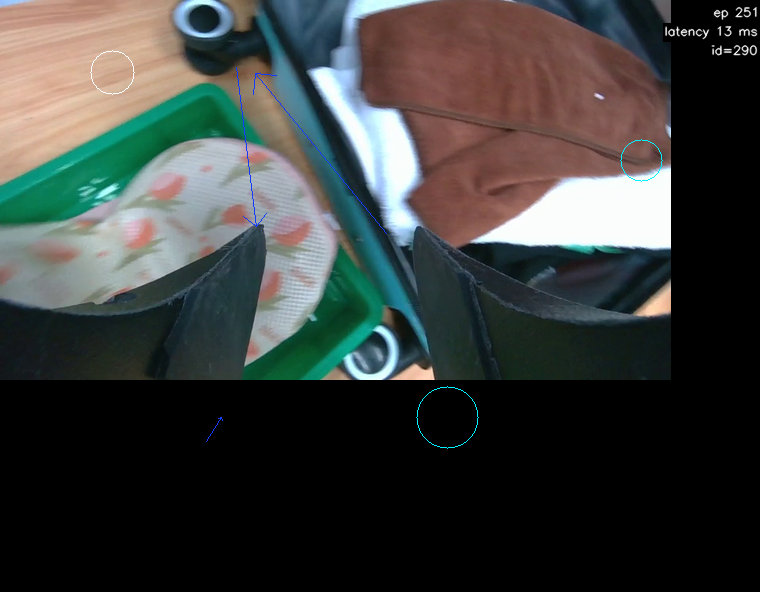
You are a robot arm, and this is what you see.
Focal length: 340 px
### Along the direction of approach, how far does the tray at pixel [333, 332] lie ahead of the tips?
0.9 cm

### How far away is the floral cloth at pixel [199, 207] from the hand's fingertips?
10.5 cm

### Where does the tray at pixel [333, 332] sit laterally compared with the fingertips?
Left by 0.6 cm

